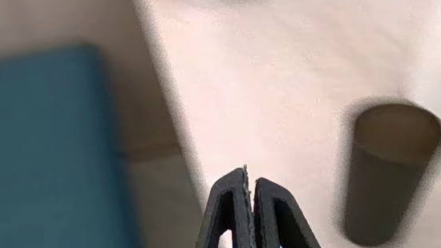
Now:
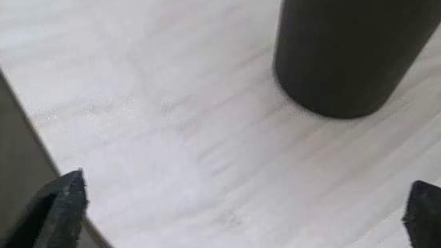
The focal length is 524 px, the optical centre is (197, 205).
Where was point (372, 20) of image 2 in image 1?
[371, 200]
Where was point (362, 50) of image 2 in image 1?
[369, 213]
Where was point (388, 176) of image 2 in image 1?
out of view
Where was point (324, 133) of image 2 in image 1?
out of view
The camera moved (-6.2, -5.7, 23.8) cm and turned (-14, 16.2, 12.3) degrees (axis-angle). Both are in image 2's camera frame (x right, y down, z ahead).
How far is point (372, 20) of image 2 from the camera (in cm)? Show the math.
Match in image 1: (371, 200)
Lens distortion: small
Without the rotation = (371, 200) rotated by (14, -16.2, -12.3) degrees = (202, 51)
Disparity in x = 202 - 372 = -170 px
Pixels from centre = 202 - 197 = 5 px
Depth = (focal length · move right - pixels from centre · move ahead) / disparity = (524 · (-6.2) - 5 · 23.8) / (-170) = (-3248.8 - 119) / (-170) = -3367.8 / (-170) = 19.8 cm
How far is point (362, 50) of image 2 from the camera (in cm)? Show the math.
Match in image 1: (369, 213)
Lens distortion: small
Without the rotation = (369, 213) rotated by (14, -16.2, -12.3) degrees = (202, 65)
Disparity in x = 202 - 362 = -160 px
Pixels from centre = 202 - 197 = 5 px
Depth = (focal length · move right - pixels from centre · move ahead) / disparity = (524 · (-6.2) - 5 · 23.8) / (-160) = (-3248.8 - 119) / (-160) = -3367.8 / (-160) = 21.0 cm
